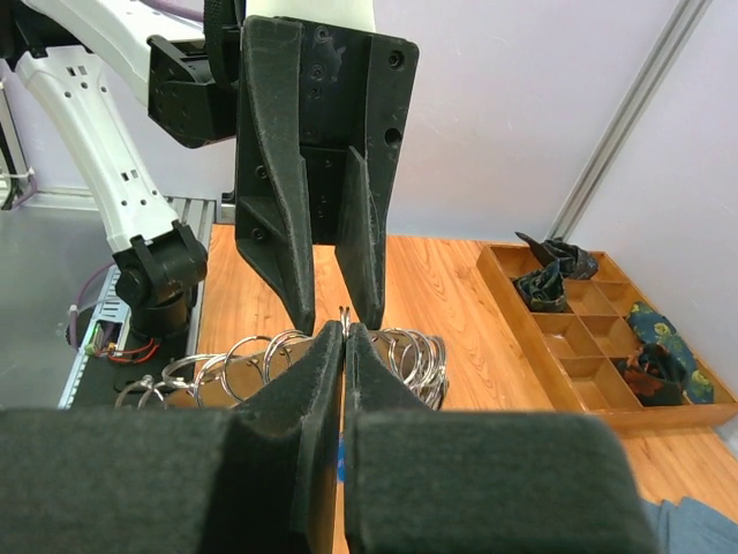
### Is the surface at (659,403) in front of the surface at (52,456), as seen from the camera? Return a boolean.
false

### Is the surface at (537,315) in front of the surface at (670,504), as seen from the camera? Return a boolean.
false

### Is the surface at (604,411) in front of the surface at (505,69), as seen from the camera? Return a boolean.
true

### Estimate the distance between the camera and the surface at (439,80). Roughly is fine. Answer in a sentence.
Relative to the camera, the surface at (439,80) sits at a depth of 74 centimeters.

